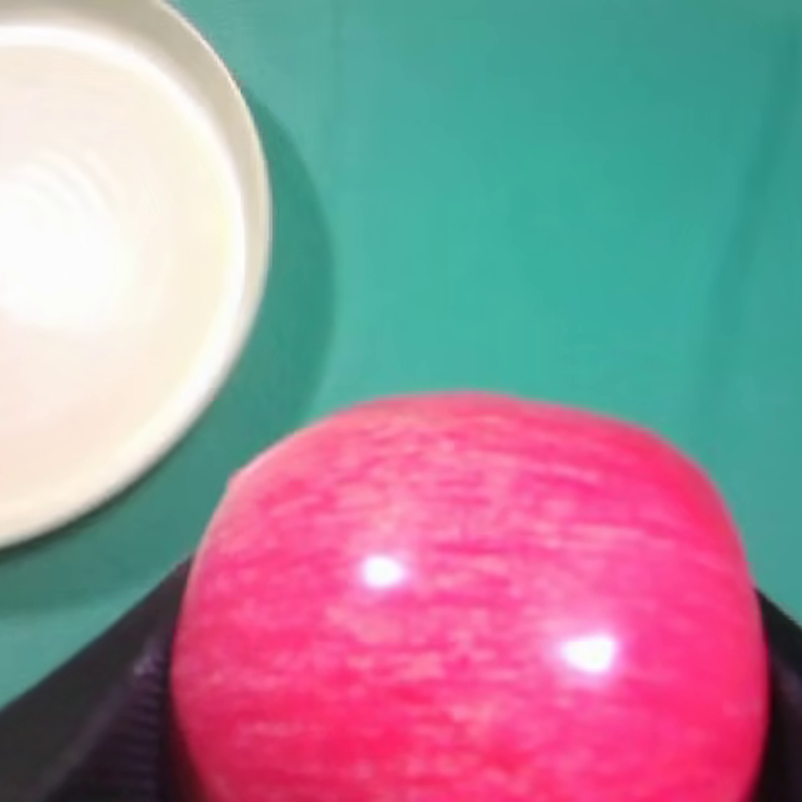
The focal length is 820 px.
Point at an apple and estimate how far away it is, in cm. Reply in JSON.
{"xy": [460, 597], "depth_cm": 7.3}
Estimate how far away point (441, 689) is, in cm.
6.9
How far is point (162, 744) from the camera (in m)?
0.091
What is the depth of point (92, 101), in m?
0.254
